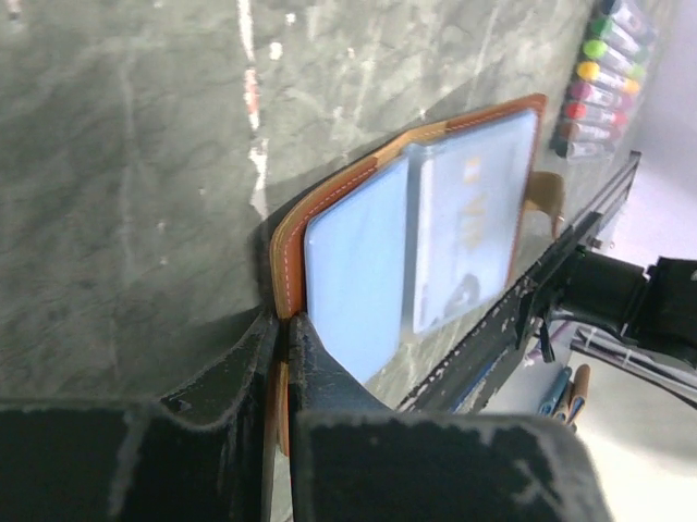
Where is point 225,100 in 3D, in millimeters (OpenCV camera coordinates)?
(-29, -38, 110)

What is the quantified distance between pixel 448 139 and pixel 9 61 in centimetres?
14.5

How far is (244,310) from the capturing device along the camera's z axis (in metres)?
0.14

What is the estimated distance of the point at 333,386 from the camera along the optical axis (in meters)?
0.09

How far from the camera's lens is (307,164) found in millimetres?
141

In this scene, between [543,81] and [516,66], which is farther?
[543,81]

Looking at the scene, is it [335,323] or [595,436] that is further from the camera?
[595,436]

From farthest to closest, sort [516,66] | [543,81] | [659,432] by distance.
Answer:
[659,432], [543,81], [516,66]

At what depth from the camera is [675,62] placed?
0.59 m

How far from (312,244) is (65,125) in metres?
0.07

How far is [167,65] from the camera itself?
9.5 cm

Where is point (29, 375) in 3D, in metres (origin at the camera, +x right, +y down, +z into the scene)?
(-0.067, 0.024, 0.093)

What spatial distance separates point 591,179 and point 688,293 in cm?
13.7

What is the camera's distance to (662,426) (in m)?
0.99

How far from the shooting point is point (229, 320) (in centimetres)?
13.6

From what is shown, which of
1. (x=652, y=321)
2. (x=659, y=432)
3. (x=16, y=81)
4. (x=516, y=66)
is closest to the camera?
(x=16, y=81)

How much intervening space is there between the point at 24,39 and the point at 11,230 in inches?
1.32

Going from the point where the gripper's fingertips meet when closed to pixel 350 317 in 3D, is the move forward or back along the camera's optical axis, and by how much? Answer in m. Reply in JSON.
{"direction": "forward", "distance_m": 0.025}

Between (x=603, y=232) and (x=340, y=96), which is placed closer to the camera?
(x=340, y=96)

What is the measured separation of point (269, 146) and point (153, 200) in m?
0.04

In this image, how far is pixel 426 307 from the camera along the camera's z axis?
0.22 metres

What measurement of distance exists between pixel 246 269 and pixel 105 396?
5.0 cm

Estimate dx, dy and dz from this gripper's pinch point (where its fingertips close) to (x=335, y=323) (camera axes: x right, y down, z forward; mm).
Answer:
(15, 4, 19)

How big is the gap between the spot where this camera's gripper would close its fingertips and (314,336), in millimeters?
31

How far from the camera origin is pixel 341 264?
0.515 feet

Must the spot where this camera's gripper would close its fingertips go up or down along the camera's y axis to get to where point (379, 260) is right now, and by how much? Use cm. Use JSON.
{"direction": "up", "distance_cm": 1.9}

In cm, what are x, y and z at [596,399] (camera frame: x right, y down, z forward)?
(53.2, 30.0, 105.8)
